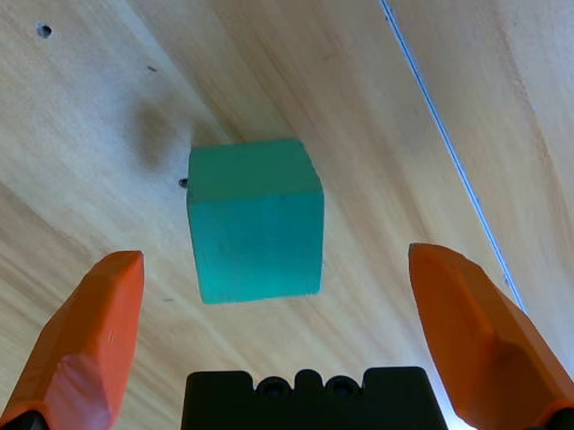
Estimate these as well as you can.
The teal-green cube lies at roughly 5.3 in from the camera.
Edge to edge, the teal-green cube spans 1.6 in.
